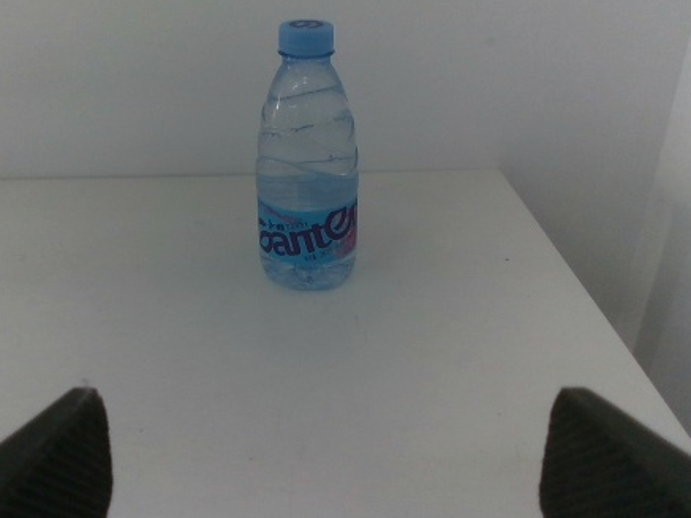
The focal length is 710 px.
### Let me know the depth of point column 217, row 75. Report lengths in centimeters. Format: JSON
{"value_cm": 58.4}

### How far away from the viewer does point column 132, row 237 sit (centimeters)? Format: JSON
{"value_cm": 51.9}

### checking depth order, point column 522, row 146 or point column 336, row 117 nearer the camera? Format: JSON
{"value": "point column 336, row 117"}

